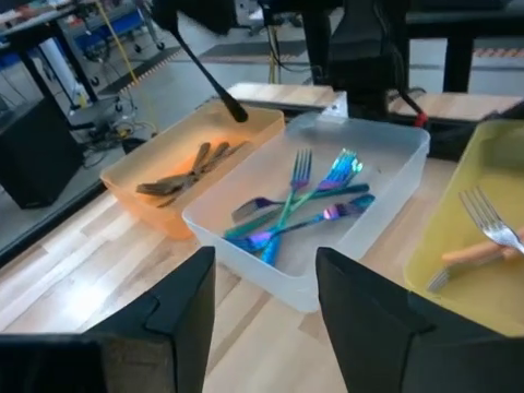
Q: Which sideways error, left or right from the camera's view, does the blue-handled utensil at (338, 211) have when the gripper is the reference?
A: right
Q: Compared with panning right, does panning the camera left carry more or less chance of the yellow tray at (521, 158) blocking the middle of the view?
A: less
